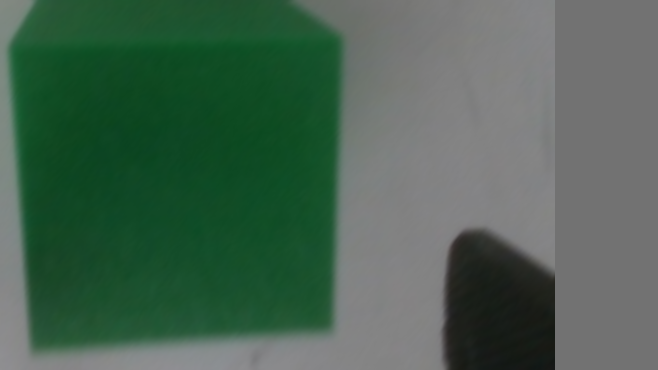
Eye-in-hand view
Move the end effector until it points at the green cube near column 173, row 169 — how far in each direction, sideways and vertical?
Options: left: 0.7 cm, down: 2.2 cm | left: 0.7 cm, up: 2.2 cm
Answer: left: 0.7 cm, up: 2.2 cm
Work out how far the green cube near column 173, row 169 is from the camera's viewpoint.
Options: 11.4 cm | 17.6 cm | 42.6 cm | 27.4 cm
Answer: 11.4 cm
